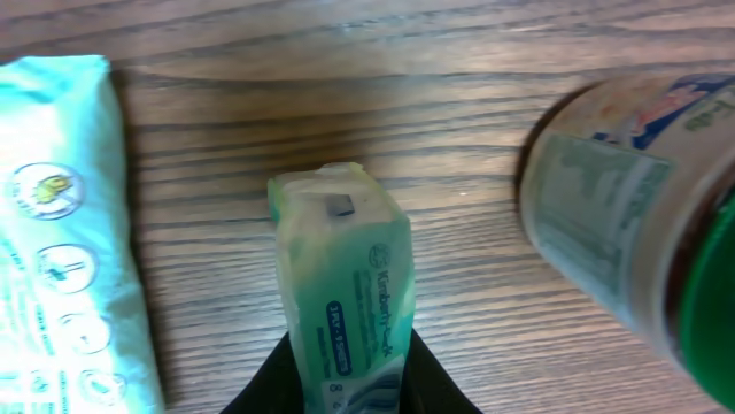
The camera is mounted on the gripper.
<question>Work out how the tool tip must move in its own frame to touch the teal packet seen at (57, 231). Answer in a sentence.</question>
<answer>Using the gripper's own axes, the move from the fingertips to the teal packet seen at (57, 231) is 0.070 m to the left, 0.031 m up and 0.002 m forward.</answer>
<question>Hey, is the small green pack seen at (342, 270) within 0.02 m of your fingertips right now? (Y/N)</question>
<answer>N.</answer>
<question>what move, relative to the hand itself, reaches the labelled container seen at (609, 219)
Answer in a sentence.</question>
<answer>The displacement from the fingertips to the labelled container seen at (609, 219) in the end-effector frame is 0.054 m to the right, 0.035 m up and 0.001 m forward.</answer>
